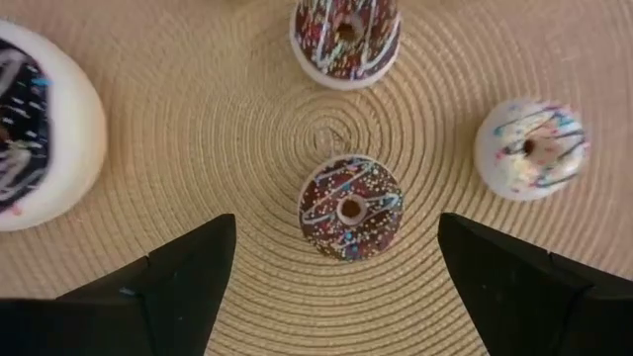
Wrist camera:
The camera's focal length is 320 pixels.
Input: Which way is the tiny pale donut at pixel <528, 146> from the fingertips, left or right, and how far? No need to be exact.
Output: Right by 9 cm.
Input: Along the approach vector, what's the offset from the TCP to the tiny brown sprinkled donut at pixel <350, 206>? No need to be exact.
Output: 4 cm.
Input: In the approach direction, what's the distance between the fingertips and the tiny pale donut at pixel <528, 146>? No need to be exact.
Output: 5 cm.
